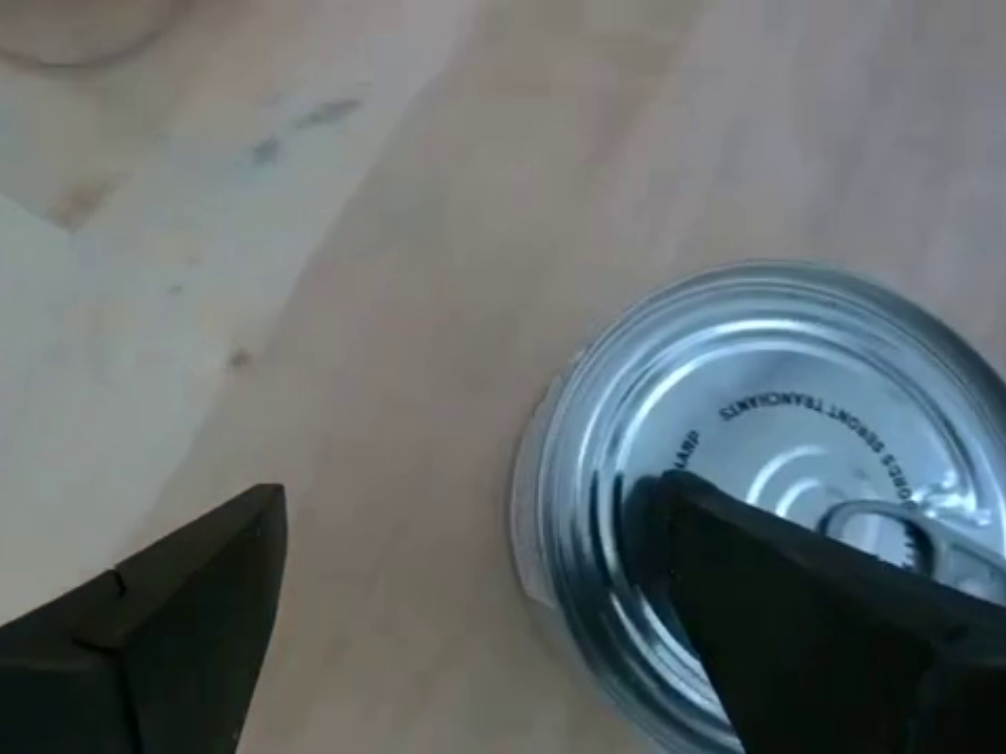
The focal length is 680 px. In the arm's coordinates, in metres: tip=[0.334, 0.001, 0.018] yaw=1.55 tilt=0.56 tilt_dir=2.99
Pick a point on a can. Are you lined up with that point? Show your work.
Can: at (778, 380)
Spot straight below the gripper: (446, 507)
Error right in the image ≈ 0.052 m
Error up in the image ≈ 0.019 m
Image right, in the arm's axes = (cos(yaw), sin(yaw)) = (cos(1.55), sin(1.55)) = (0.021, 1.000)
Image up, in the arm's axes = (-sin(yaw), cos(yaw)) = (-1.000, 0.021)
Move = error right × image right + error up × image up = 0.052 × (0.021, 1.000) + 0.019 × (-1.000, 0.021) = (-0.018, 0.052) m
Goal = tip + move = (0.334, 0.001) + (-0.018, 0.052) = (0.316, 0.053) m
Distance to move = √((-0.018)² + 0.052²) = 0.055 m
Lined up (within 0.02 m)? 0.055 ≥ 0.02, so no
